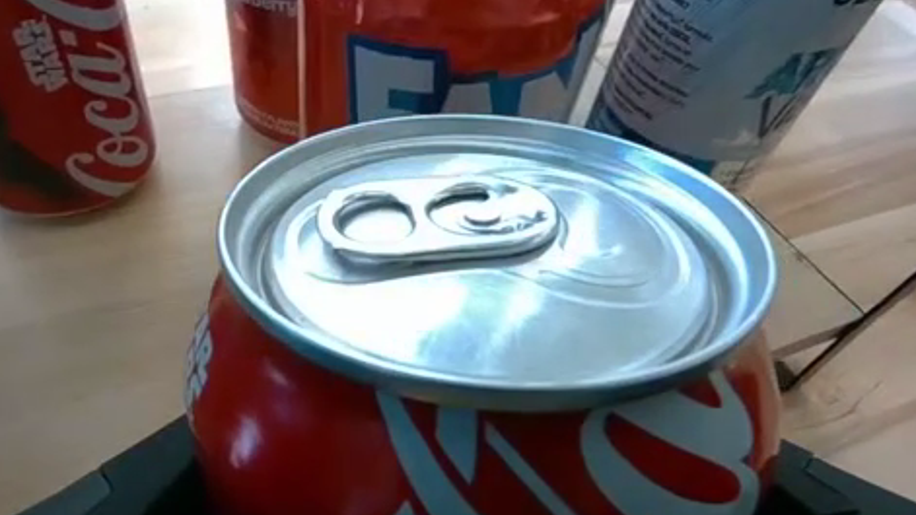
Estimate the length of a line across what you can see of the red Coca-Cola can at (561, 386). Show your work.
True size ≈ 7.0 cm
Endpoints: (187, 386), (775, 386)
Size in pixels = 775 − 187 = 588 px
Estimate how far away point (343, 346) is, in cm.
6.5
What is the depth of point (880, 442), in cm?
24.6
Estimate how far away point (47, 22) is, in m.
0.168
